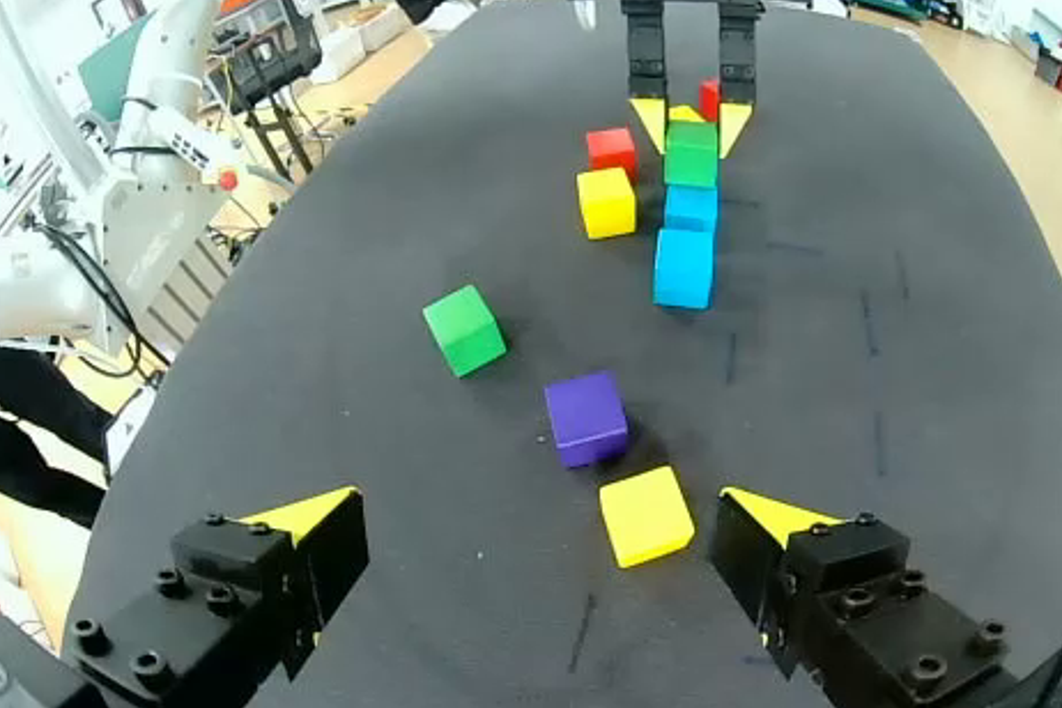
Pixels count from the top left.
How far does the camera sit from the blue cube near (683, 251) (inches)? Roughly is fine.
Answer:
10 inches
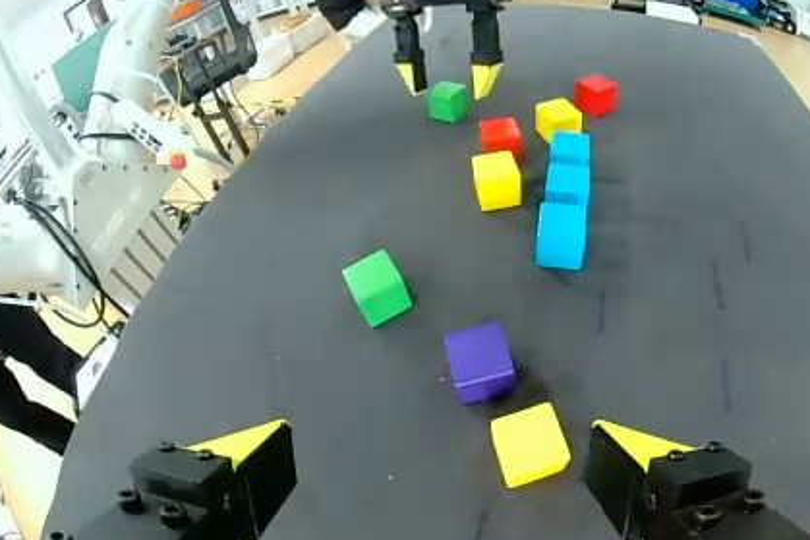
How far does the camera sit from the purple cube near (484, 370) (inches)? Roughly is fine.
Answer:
8 inches
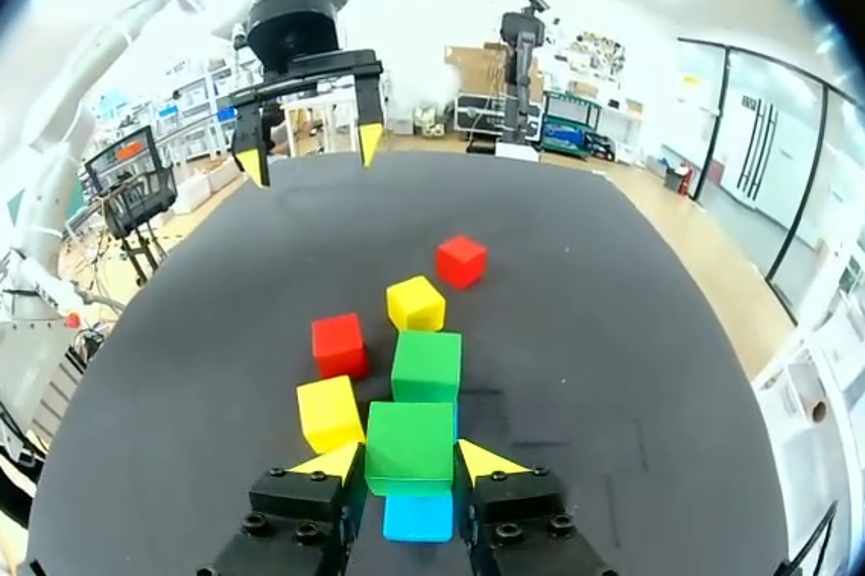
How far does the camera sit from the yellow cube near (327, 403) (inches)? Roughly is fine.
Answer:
6 inches
